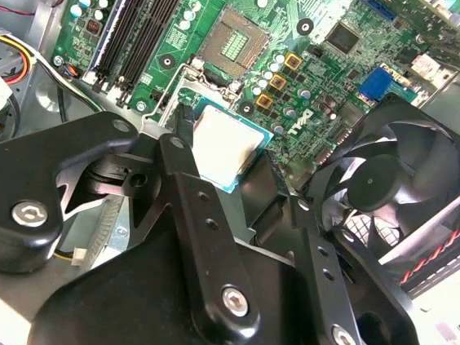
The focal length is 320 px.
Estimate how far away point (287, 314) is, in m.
0.07
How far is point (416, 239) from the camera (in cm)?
15.1
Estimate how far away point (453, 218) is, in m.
0.14
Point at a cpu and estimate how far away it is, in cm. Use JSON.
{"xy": [228, 147], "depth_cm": 15.0}
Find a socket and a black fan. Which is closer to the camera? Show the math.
Socket: pixel (238, 43), depth ≈ 24.1 cm
Black fan: pixel (395, 183), depth ≈ 17.5 cm
Comparison: 17.5 < 24.1
Answer: black fan
